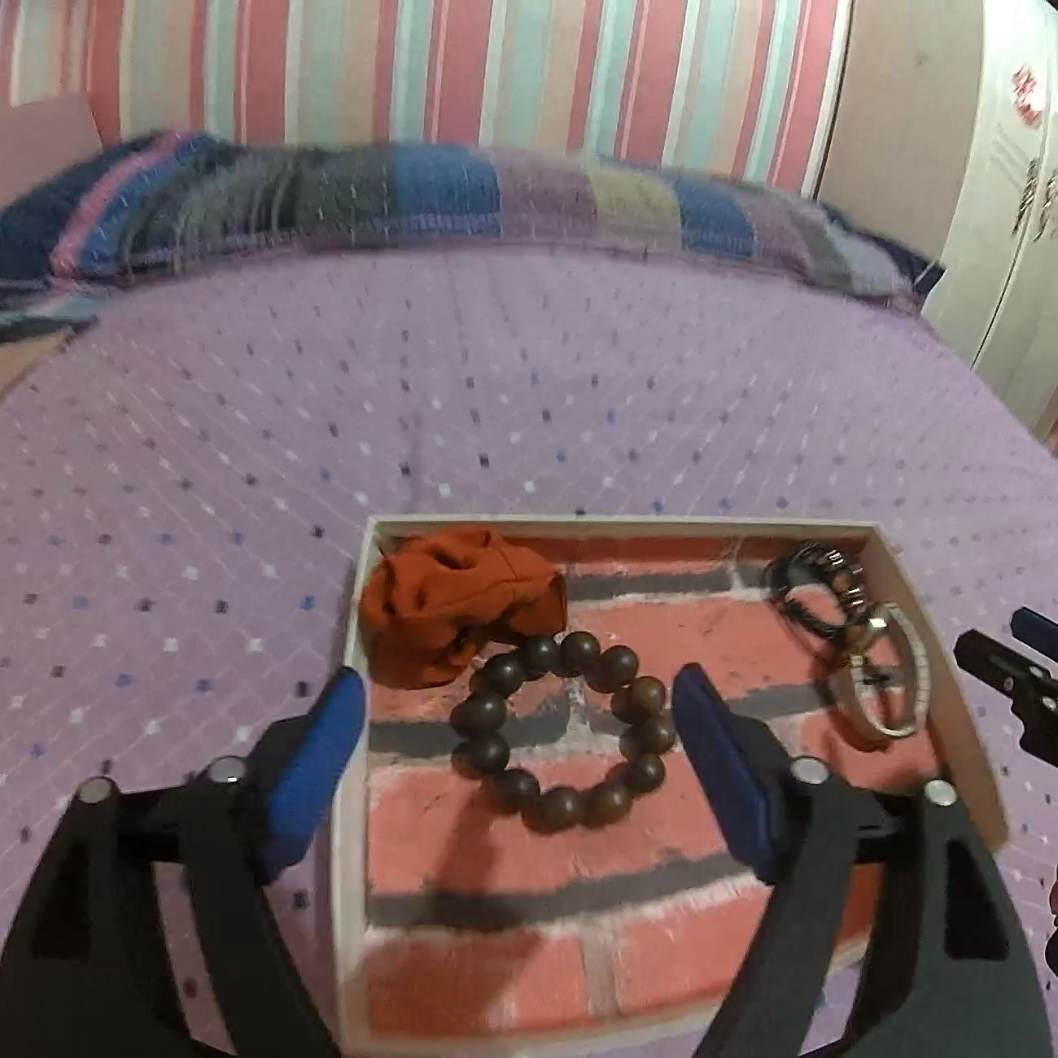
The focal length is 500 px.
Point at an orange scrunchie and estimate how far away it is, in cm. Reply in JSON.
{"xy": [462, 589], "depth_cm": 19.1}
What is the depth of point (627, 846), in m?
0.181
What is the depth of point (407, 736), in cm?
20.9
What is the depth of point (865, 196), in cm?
98.5
